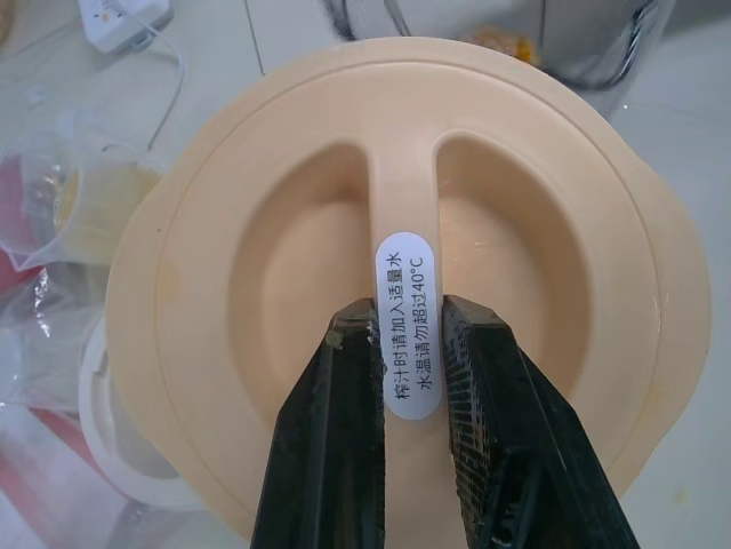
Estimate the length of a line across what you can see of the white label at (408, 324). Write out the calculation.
True size ≈ 4.2 cm
Edge pixels: (403, 232), (415, 420)
Size in the image = √((415 − 403)² + (420 − 232)²) = 188 px
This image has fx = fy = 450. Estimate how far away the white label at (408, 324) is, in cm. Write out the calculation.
Distance = focal length × true size / size in the image = 450 × 4.2 / 188 = 10.1 cm
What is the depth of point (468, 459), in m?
0.074
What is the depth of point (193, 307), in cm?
10.6
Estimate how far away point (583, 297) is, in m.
0.106
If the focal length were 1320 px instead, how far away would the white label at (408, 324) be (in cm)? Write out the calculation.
Distance = focal length × true size / size in the image = 1320 × 4.2 / 188 = 29.5 cm
